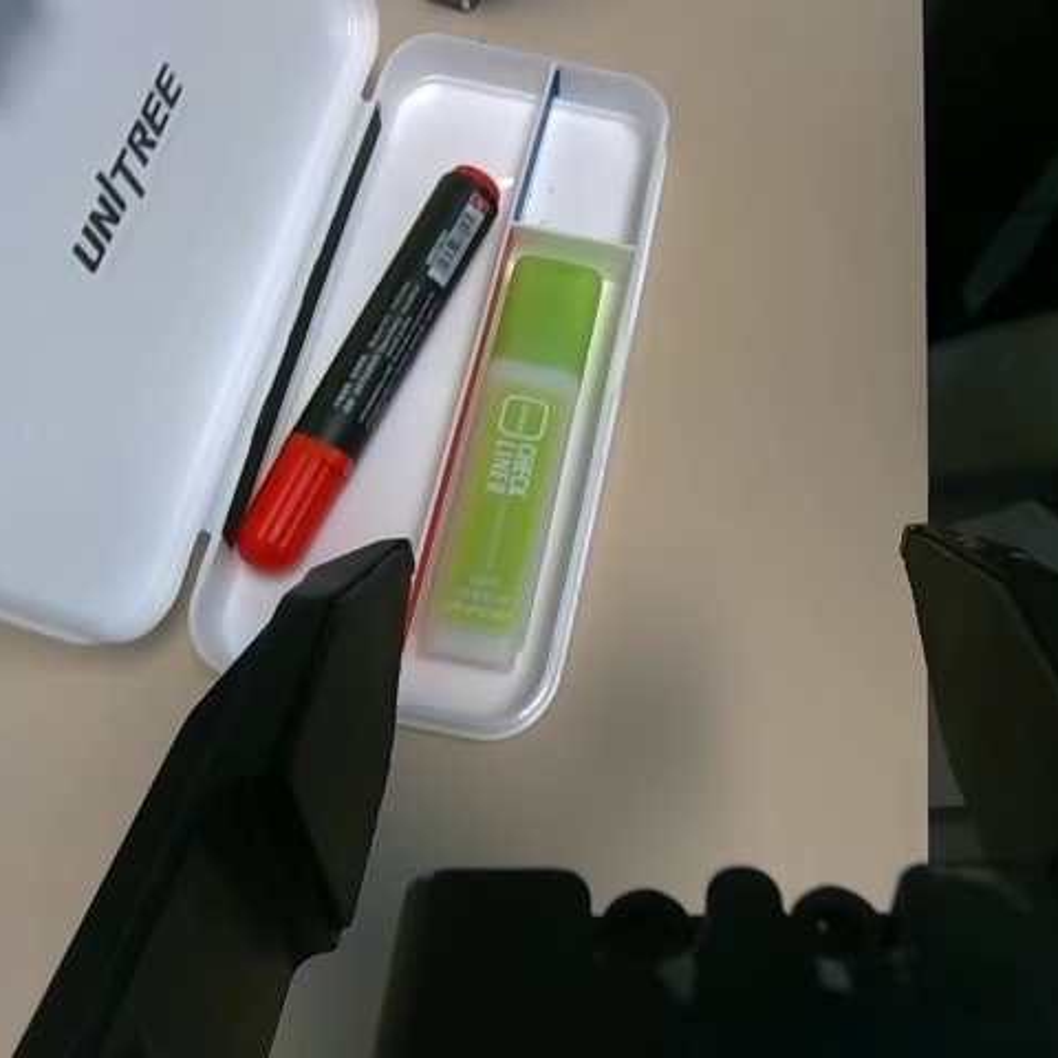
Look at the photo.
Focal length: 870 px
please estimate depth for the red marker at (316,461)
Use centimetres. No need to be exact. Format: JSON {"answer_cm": 21}
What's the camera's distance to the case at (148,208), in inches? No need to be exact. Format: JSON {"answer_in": 8}
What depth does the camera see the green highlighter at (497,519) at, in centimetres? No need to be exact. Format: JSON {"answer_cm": 22}
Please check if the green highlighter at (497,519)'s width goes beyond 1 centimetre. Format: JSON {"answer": true}
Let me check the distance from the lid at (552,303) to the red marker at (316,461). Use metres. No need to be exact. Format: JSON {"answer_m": 0.08}
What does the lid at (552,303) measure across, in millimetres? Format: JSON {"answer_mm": 25}
